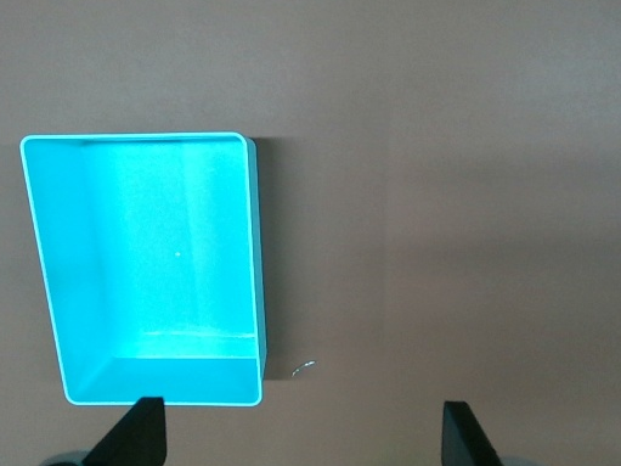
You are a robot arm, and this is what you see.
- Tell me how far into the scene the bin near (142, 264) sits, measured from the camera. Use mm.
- approximately 640 mm
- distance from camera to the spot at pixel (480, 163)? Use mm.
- approximately 585 mm
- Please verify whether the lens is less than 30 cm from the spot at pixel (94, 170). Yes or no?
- no
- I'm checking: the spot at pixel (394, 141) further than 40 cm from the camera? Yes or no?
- yes
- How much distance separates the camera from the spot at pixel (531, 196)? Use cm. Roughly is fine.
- approximately 59 cm
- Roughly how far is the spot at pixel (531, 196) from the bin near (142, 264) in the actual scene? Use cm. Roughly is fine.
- approximately 52 cm
